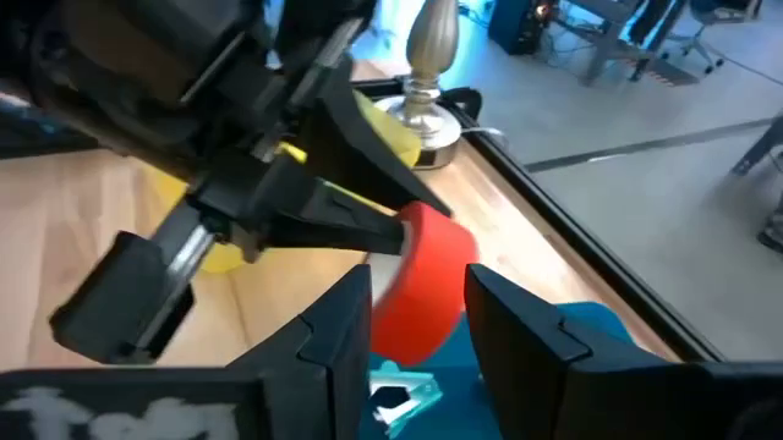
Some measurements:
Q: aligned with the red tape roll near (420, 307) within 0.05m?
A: yep
